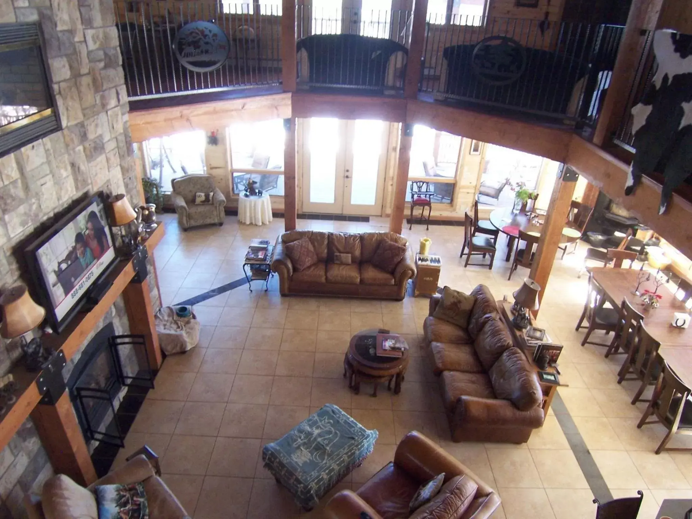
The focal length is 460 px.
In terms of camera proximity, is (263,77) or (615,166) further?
(263,77)

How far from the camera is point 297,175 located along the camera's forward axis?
32.6 ft

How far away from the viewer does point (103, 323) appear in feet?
15.9

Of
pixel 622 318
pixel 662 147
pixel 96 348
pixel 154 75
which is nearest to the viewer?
pixel 662 147

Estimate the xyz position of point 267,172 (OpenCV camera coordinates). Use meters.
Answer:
(-1.70, -1.87, 10.02)

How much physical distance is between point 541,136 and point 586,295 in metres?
3.35

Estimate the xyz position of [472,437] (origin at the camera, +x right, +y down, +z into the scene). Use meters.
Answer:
(1.38, 1.94, 5.05)

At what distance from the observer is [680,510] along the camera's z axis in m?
4.50

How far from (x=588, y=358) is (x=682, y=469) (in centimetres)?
180

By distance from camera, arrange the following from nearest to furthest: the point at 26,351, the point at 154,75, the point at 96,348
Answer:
the point at 26,351 → the point at 96,348 → the point at 154,75

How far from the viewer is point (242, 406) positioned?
5395 mm

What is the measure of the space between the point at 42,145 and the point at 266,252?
168 inches

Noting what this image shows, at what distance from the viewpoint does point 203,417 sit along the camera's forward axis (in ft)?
17.2

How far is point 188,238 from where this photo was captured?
9.04 meters

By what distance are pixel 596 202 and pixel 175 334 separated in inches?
335

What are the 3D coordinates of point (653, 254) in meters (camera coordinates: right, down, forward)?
(5.51, -0.09, 8.31)

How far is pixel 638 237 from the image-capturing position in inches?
353

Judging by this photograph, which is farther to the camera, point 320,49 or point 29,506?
point 320,49

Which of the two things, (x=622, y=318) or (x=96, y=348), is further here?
(x=622, y=318)

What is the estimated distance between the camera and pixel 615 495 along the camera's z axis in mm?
4676

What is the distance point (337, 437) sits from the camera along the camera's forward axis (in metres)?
4.47

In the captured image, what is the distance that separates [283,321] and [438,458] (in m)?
3.38

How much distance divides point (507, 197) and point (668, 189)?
756 cm
